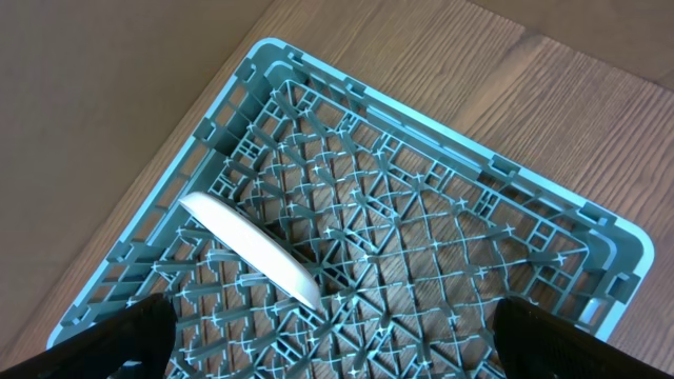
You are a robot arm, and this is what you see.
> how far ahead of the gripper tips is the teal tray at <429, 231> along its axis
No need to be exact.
12 in from the fingertips.
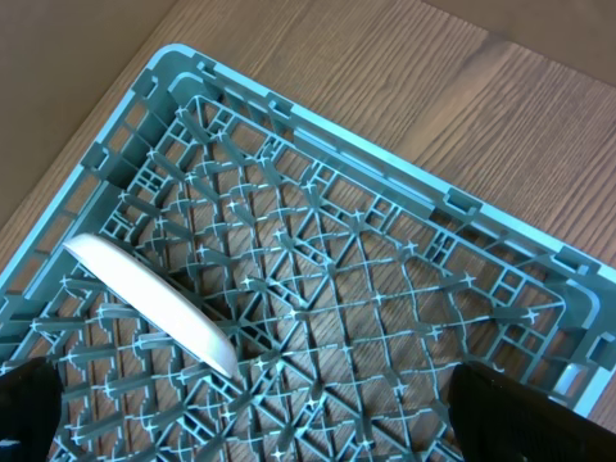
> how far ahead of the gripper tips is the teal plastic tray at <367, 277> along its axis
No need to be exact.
12 in from the fingertips.
